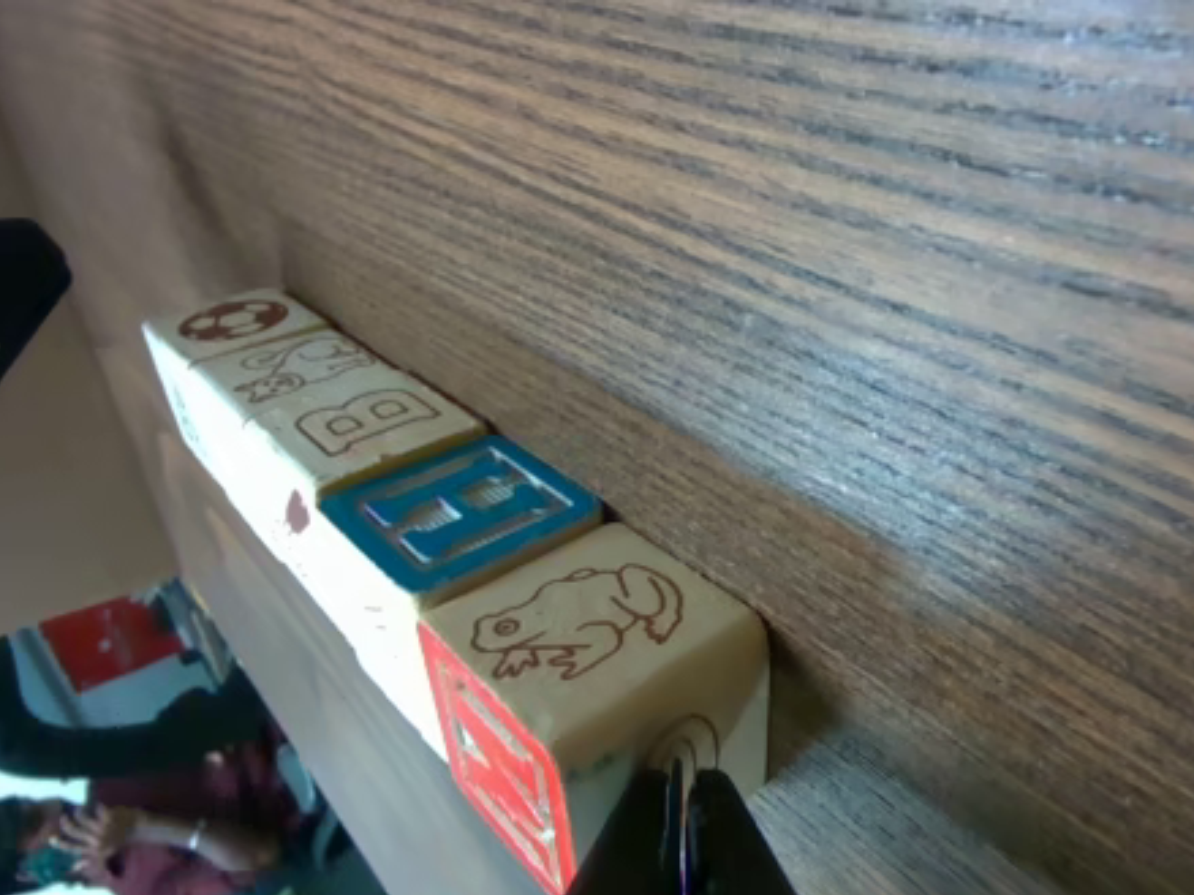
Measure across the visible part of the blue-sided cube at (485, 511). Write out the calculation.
Actual size ≈ 2.8 cm
Endpoints: (368, 554), (570, 481)
Size in pixels = √((570 − 368)² + (554 − 481)²) = 215 px
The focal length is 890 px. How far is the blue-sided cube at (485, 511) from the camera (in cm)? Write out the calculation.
Depth = focal length × actual size ÷ size in pixels = 890 × 2.8 ÷ 215 = 11.6 cm
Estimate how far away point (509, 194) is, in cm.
10.7
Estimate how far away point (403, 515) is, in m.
0.118
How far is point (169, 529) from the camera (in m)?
0.566
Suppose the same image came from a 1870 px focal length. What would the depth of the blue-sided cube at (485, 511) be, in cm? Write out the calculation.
Depth = focal length × actual size ÷ size in pixels = 1870 × 2.8 ÷ 215 = 24.4 cm
